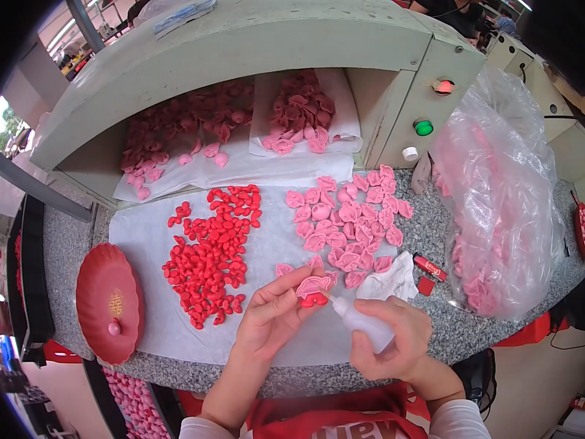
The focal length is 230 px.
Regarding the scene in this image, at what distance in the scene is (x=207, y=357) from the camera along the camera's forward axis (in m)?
0.31

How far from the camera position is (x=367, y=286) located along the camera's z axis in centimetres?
32.8

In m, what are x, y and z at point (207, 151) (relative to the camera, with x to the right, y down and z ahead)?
(-0.167, -0.134, 0.403)

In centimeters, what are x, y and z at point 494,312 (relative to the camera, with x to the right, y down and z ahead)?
(36.7, 16.3, 25.7)

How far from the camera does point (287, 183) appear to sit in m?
0.40

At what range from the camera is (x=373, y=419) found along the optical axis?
7.60 inches

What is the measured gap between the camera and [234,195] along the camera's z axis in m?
0.39

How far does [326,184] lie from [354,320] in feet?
0.83

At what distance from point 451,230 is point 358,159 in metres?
0.23

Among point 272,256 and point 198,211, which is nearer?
point 272,256

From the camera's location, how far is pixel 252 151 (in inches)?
15.65

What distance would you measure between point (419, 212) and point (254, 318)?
1.096 feet

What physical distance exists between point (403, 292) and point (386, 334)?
7.11 inches

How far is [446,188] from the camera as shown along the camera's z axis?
0.36 metres

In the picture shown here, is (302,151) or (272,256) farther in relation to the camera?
(302,151)

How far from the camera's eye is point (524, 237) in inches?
8.46

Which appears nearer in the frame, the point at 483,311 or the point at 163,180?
the point at 483,311

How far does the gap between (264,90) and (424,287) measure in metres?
0.50

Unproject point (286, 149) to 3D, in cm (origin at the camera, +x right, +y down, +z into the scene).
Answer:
(-1.2, -12.8, 39.4)

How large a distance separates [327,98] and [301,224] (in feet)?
0.86

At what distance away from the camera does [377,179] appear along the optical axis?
0.38 metres
